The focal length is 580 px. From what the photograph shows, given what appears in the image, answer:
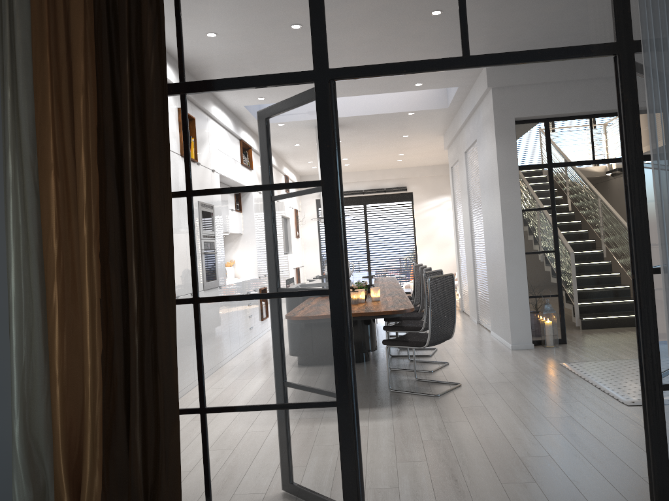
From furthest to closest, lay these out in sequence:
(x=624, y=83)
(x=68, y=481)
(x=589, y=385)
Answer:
(x=589, y=385) → (x=624, y=83) → (x=68, y=481)

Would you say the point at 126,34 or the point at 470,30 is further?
the point at 470,30

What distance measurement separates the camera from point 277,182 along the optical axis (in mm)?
2747

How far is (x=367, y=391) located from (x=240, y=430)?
2.67 meters

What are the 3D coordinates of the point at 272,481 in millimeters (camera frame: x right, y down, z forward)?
(-290, 1155, 2718)

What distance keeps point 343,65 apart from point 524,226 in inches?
189

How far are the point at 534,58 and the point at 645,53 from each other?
1.50ft

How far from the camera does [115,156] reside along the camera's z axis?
248 cm

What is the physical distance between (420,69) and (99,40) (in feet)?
4.71

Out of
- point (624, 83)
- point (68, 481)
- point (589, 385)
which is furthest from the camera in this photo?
point (589, 385)

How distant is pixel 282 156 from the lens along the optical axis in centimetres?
275

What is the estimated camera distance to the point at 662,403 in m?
2.58

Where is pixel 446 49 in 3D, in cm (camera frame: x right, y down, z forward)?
(52, -87, 270)

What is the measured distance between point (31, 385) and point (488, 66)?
2.49 metres

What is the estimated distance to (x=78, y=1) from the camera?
2.52 meters

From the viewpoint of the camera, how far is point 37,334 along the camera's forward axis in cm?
251

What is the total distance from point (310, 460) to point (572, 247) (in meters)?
7.98

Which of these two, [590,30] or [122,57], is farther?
[590,30]

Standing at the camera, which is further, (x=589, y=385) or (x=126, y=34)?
(x=589, y=385)

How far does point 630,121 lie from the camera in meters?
2.62

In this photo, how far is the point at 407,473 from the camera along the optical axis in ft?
10.8

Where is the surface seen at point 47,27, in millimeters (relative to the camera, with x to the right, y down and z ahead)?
(-1260, -912, 2541)

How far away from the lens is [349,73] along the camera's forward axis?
8.93 ft
